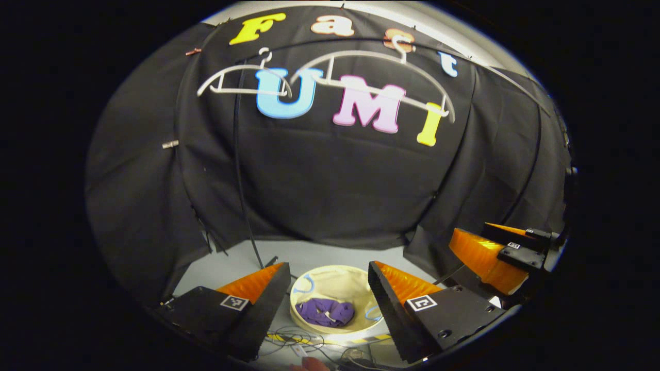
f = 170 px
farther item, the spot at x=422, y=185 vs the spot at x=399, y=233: The spot at x=399, y=233
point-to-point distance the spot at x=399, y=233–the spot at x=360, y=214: 533 mm
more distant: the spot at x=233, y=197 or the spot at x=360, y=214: The spot at x=360, y=214
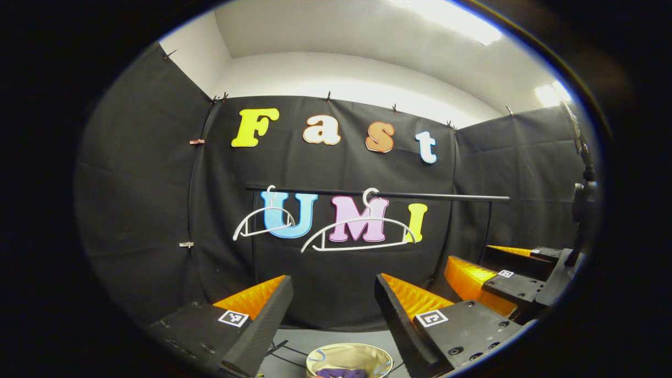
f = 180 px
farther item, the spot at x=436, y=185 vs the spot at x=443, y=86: The spot at x=443, y=86
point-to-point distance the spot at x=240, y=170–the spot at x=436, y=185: 1309 mm
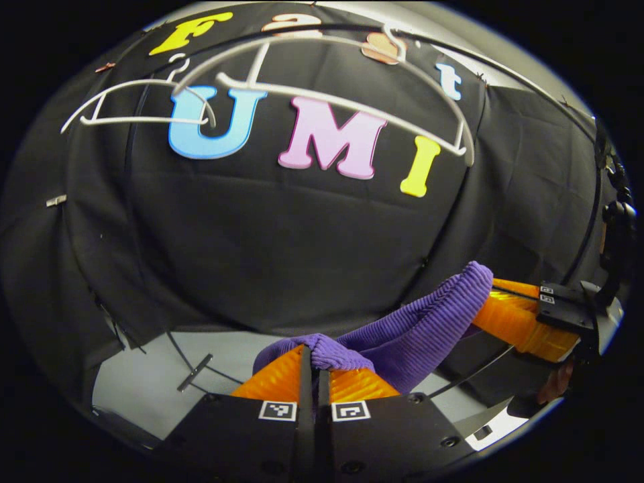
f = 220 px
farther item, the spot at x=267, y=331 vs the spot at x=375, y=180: The spot at x=267, y=331
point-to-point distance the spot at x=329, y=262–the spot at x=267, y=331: 588 mm
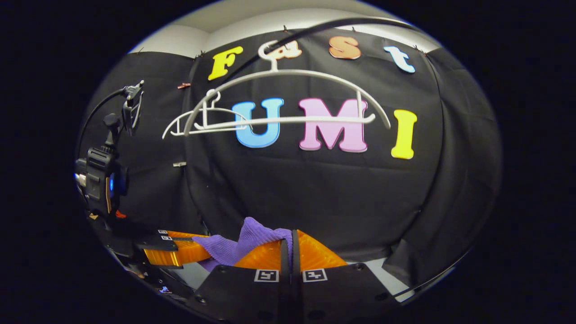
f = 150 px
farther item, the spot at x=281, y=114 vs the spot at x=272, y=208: The spot at x=272, y=208
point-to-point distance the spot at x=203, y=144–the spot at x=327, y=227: 1045 mm
